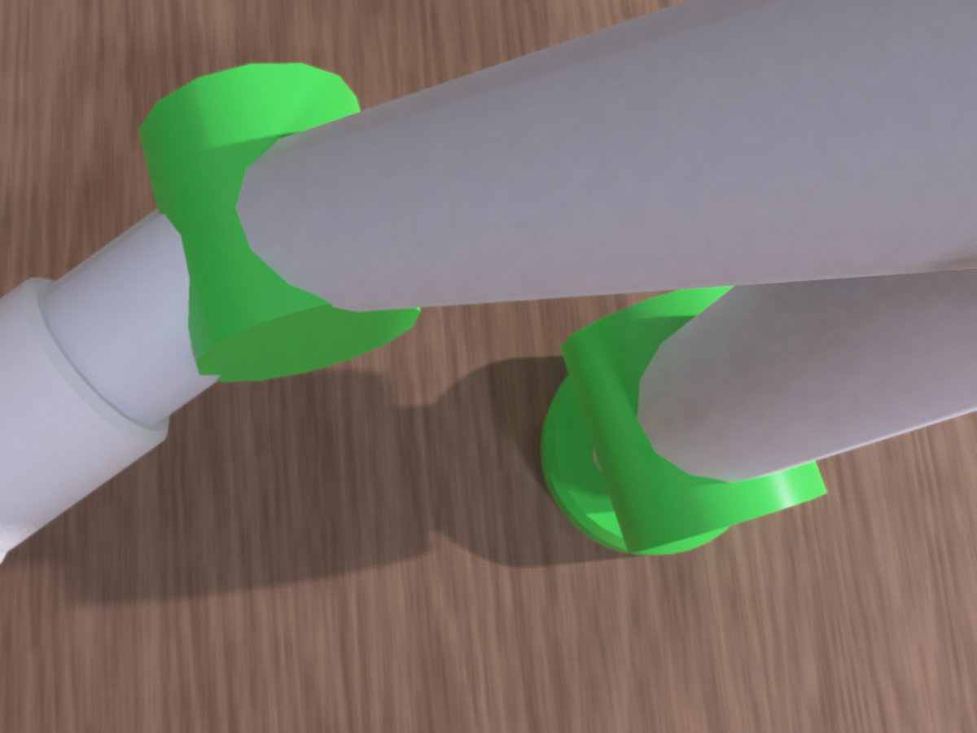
farther one between the spot at pixel (796, 512) and the spot at pixel (625, 340): spot at pixel (796, 512)
farther one between the spot at pixel (124, 477) and the spot at pixel (932, 322): spot at pixel (124, 477)
farther one between the spot at pixel (654, 397) and the spot at pixel (519, 265): spot at pixel (654, 397)
distance from camera to the spot at pixel (775, 475) (cm): 30.7
